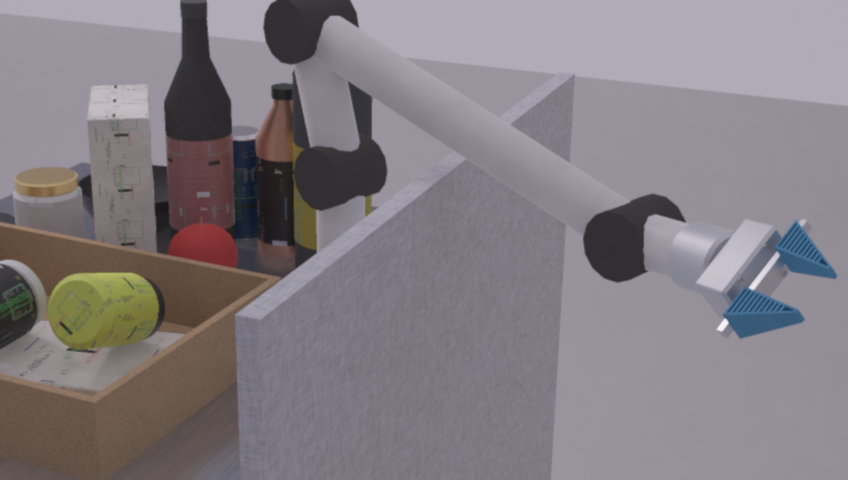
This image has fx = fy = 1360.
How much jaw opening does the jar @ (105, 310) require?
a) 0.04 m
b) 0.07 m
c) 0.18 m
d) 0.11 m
b
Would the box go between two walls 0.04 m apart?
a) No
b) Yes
a
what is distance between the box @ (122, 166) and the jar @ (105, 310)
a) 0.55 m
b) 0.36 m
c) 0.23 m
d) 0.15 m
c
